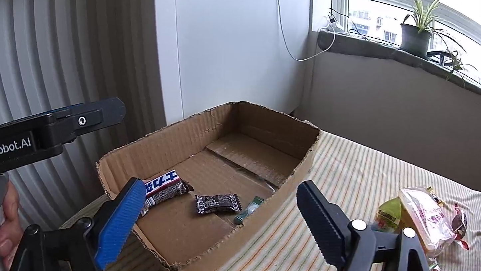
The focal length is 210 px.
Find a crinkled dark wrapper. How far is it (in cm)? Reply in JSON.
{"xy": [217, 203], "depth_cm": 21.9}
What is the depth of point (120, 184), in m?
0.230
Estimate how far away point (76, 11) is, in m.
0.245
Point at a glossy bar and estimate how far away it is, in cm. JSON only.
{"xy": [165, 184], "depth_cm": 22.4}
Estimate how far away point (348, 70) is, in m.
0.630
